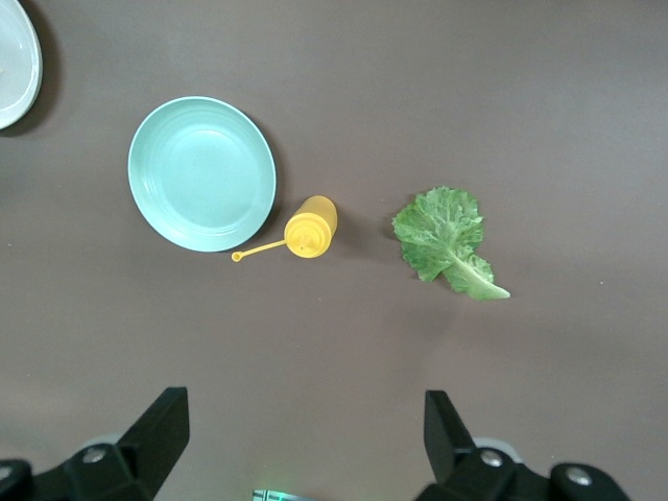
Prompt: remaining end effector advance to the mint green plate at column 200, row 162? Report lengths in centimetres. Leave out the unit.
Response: 39

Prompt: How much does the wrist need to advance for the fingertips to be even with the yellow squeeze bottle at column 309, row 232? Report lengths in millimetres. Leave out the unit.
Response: 245

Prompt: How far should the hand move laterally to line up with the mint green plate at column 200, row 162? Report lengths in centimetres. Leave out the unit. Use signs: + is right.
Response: -17

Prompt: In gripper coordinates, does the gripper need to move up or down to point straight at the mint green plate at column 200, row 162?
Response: up

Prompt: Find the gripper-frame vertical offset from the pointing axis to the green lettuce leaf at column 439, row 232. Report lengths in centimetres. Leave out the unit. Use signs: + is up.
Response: 4

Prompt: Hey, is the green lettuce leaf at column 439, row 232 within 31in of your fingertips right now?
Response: Yes

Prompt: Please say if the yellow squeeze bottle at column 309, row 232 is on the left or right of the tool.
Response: left

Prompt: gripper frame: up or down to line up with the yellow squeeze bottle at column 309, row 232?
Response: up

